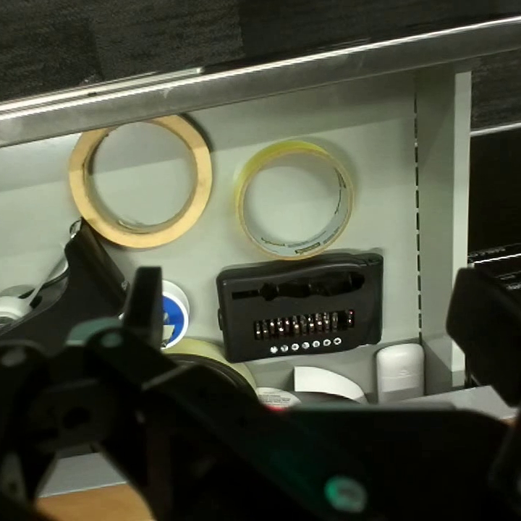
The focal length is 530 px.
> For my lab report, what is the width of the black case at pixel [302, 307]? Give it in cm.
8.0
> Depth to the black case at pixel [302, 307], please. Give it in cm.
42.5
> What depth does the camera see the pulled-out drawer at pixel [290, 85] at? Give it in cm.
30.9
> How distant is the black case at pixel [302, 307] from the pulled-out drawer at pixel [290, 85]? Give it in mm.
183
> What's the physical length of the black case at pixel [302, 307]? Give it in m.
0.134
